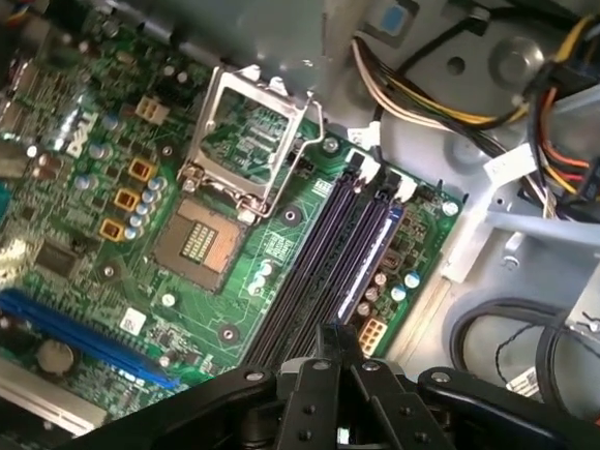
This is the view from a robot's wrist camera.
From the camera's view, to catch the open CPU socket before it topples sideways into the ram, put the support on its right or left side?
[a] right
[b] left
a
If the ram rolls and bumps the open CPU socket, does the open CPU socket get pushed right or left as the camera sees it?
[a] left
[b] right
a
